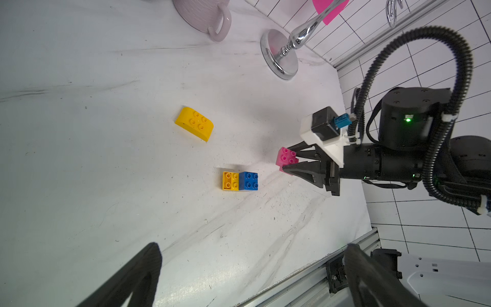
**Question:** If the picture were mirrored top-to-bottom, would the yellow lego brick at (191, 120) then sit nearer the top edge than the blue brick at (248, 178)?
**Answer:** No.

**Question:** Which edge of the yellow lego brick at (191, 120), right or left as the camera sees it, should a person grab to hold it at the end nearest the gripper?
**Answer:** Right.

**Question:** A graduated filter darkens the photo progressively toward its bottom edge. Which of the yellow lego brick at (191, 120) or the blue brick at (248, 178) gets darkened more?
**Answer:** The blue brick.

